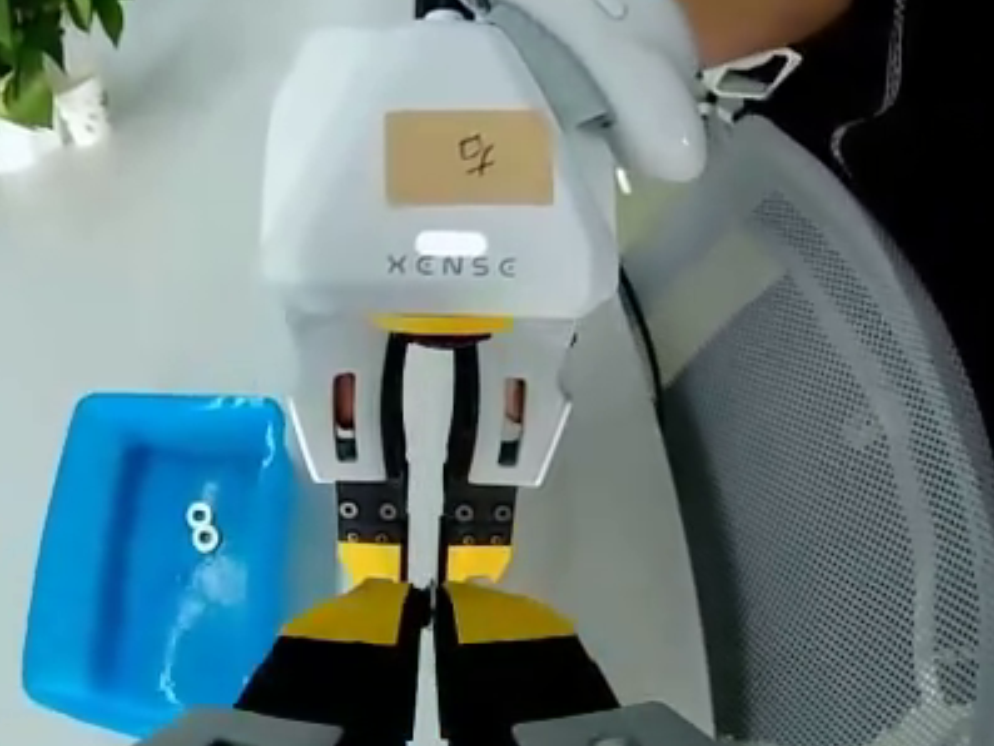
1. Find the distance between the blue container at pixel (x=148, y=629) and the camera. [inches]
Roughly 8.6 inches.
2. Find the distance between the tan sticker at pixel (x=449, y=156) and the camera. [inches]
Roughly 3.0 inches.
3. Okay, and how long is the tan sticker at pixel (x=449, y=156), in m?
Roughly 0.025 meters.
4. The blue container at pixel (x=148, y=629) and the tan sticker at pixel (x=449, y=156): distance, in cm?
Roughly 26.9 centimeters.
